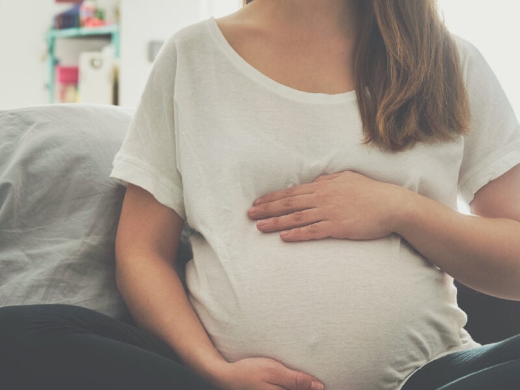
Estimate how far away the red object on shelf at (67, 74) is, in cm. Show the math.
Opposite edges: (56, 74), (78, 74)
True size ≈ 10.3 cm
Apparent size = 78 - 56 = 22 px
Focal length ≈ 730 px
Distance = focal length * true size / apparent size = 730 * 10.3 / 22 = 341.8 cm
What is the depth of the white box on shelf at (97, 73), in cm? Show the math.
Opposite edges: (106, 48), (106, 105)
True size ≈ 23.5 cm
Apparent size = 105 - 48 = 57 px
Distance = focal length * true size / apparent size = 730 * 23.5 / 57 = 301.0 cm
